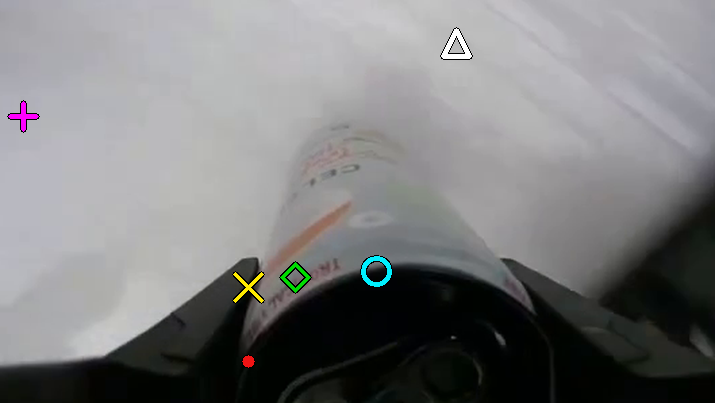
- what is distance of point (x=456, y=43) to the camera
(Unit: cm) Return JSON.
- {"answer_cm": 21.2}
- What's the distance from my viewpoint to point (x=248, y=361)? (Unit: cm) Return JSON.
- {"answer_cm": 6.7}
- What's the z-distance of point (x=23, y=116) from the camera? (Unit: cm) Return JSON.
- {"answer_cm": 23.7}
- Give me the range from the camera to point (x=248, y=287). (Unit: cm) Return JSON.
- {"answer_cm": 8.6}
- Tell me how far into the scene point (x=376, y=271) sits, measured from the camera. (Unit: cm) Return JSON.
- {"answer_cm": 6.6}
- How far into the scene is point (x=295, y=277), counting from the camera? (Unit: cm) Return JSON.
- {"answer_cm": 7.2}
